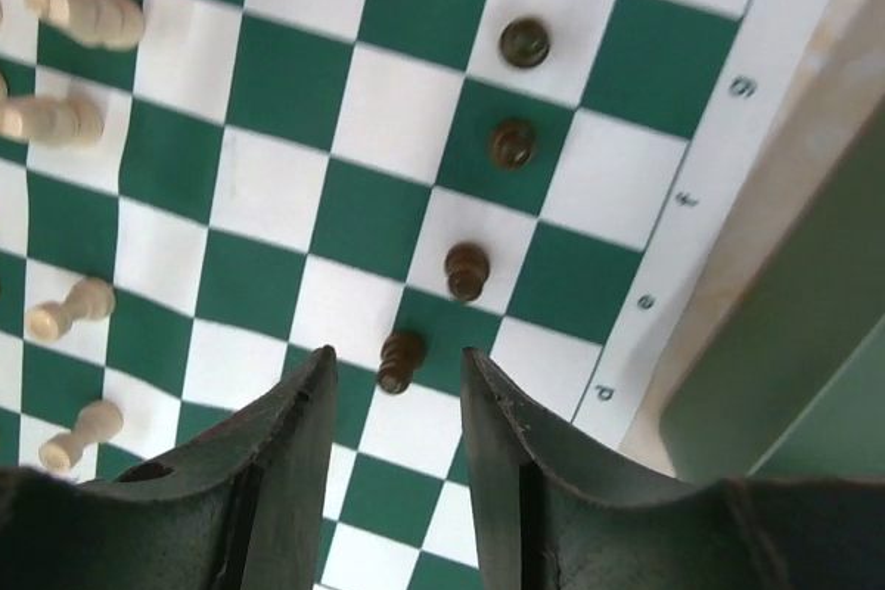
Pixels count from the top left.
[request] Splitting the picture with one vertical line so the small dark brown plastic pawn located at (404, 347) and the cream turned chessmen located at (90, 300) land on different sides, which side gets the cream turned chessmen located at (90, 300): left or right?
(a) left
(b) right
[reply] a
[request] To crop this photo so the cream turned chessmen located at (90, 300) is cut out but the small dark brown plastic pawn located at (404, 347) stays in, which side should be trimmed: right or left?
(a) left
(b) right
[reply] a
